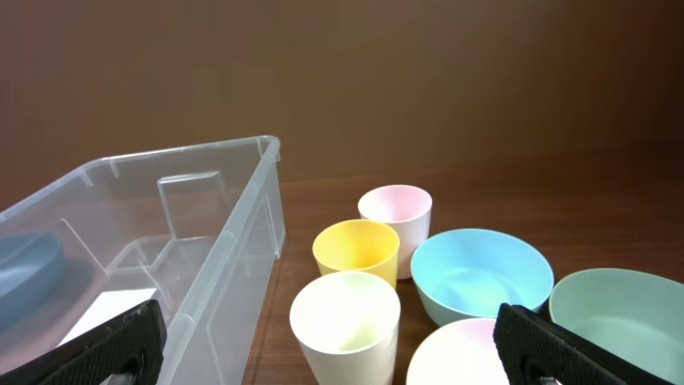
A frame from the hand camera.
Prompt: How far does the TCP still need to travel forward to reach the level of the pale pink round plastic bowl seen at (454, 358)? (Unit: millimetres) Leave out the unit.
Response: 112

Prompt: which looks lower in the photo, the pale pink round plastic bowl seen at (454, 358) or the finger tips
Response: The pale pink round plastic bowl seen at (454, 358).

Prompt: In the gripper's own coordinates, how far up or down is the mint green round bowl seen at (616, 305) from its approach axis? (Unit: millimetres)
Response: down 136

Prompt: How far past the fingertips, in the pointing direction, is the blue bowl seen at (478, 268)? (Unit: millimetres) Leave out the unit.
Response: 226

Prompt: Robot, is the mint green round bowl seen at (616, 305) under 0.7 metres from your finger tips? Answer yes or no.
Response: Yes.

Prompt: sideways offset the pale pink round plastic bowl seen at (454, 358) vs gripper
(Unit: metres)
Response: right 0.086

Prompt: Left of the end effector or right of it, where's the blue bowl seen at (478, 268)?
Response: right

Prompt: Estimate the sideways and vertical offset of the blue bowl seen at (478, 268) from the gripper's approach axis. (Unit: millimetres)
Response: right 145 / down 154

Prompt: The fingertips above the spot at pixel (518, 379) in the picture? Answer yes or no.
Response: Yes.

